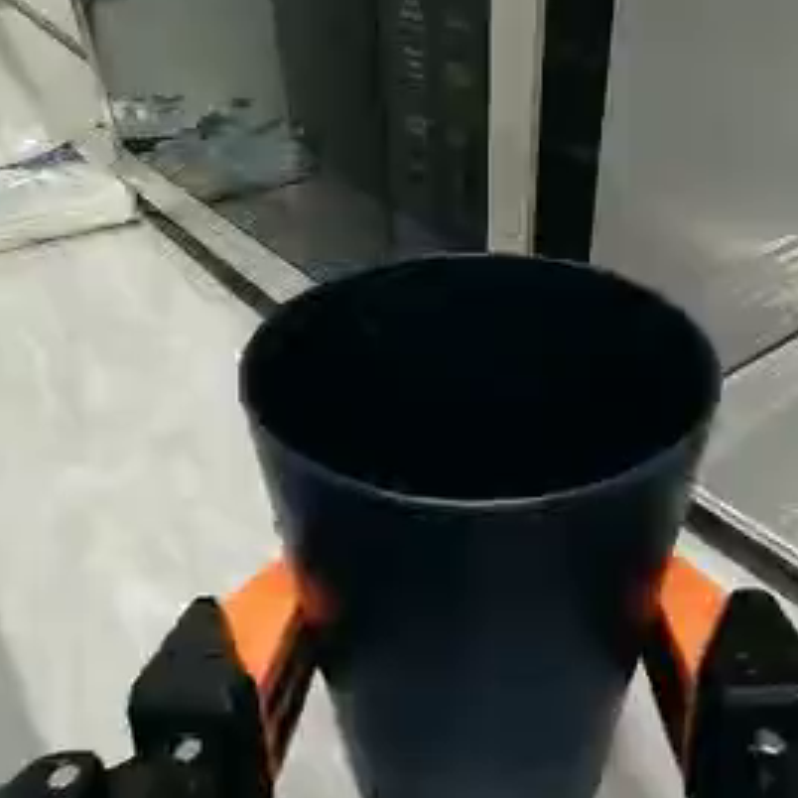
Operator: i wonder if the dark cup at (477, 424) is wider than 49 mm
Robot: Yes.
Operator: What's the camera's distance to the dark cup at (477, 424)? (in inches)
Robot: ~7.3 in.
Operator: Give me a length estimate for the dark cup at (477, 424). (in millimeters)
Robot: ~127 mm.
